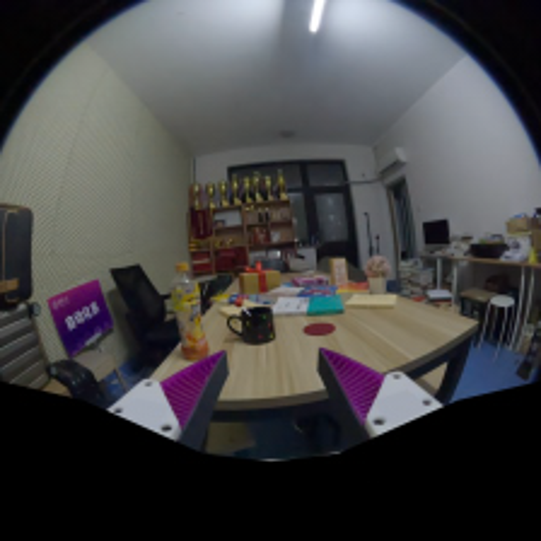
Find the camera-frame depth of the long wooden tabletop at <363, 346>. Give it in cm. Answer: 40 cm
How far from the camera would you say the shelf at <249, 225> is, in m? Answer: 3.55 m
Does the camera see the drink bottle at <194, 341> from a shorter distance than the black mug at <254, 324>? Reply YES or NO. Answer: YES
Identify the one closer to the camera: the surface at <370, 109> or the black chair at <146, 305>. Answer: the black chair at <146, 305>
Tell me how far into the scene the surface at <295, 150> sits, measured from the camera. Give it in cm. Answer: 366 cm
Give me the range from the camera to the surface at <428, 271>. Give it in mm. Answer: 2014 mm
